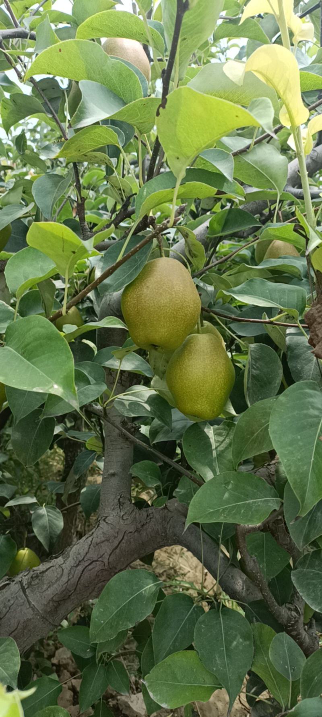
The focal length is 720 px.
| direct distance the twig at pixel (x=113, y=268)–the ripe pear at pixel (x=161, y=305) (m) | 0.052 |
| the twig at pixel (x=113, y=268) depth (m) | 0.626 |
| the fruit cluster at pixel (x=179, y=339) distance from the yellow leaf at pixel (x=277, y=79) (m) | 0.236 |
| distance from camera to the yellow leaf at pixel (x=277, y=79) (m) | 0.542 |
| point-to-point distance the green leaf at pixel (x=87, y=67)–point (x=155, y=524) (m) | 0.554 |
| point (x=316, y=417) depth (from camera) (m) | 0.579 |
